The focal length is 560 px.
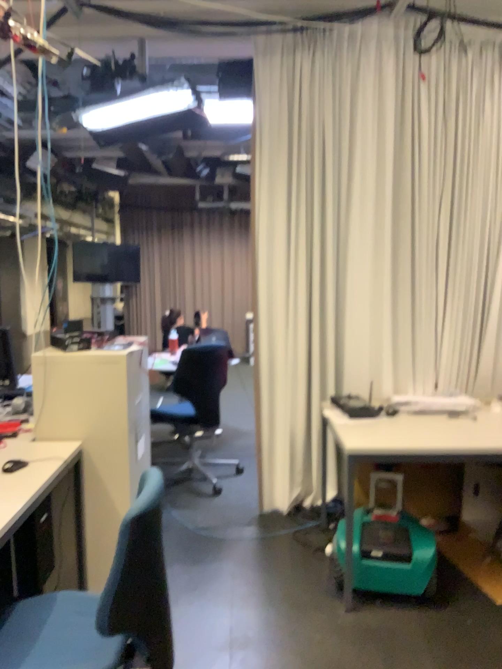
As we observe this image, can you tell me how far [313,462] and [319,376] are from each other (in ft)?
1.72

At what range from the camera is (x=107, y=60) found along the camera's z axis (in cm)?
312

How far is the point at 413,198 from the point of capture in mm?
3191

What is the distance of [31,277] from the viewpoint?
2471 mm

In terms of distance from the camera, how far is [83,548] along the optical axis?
2.59m

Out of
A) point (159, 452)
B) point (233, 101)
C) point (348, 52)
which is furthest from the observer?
point (159, 452)

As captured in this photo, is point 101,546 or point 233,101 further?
point 233,101

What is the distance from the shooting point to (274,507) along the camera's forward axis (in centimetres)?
338

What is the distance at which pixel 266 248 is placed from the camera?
322 cm

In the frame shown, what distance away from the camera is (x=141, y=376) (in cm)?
286

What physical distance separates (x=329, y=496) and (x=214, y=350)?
1207 mm

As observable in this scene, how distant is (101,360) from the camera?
2.49 m

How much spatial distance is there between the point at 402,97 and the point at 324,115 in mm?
445

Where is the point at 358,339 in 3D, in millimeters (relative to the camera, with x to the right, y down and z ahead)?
(633, 43, 3348)

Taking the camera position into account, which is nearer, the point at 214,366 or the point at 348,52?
the point at 348,52

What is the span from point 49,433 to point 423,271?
2187 mm

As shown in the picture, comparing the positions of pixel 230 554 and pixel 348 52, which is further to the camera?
pixel 348 52

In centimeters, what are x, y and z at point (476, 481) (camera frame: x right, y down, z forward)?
(127, 84, 319)

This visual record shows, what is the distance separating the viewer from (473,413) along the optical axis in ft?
9.47

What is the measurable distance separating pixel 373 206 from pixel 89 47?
179 centimetres

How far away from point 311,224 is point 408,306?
738 mm

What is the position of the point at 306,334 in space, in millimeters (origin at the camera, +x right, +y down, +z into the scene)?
(316, 12, 3295)

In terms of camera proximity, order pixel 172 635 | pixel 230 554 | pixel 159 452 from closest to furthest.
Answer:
1. pixel 172 635
2. pixel 230 554
3. pixel 159 452
